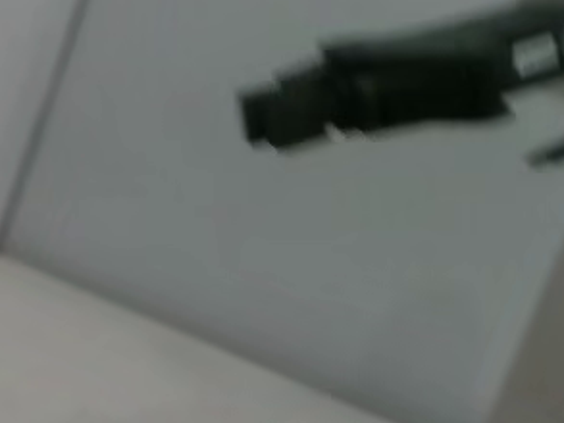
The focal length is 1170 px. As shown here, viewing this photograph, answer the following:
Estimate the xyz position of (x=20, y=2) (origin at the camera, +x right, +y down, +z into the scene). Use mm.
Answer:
(-167, -134, 763)

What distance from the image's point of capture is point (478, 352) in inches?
32.84

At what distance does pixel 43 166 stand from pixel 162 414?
0.242m

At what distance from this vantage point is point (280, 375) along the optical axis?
2.836ft

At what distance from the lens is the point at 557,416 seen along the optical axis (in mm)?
1886

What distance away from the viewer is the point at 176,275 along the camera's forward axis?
861mm

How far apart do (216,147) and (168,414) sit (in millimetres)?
215

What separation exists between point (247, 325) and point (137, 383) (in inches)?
5.09

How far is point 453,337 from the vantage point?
0.835m

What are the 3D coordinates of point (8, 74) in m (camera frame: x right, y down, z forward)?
(-0.181, -0.091, 0.789)

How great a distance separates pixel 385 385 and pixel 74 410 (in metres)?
0.262

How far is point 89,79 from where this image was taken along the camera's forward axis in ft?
2.798

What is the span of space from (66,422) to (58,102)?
0.292 m

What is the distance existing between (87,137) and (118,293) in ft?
0.384

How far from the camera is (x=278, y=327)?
852mm

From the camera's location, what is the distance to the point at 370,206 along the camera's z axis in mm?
832

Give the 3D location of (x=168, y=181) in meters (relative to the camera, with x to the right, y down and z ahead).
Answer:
(-0.082, -0.022, 0.853)

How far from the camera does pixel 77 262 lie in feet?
2.859
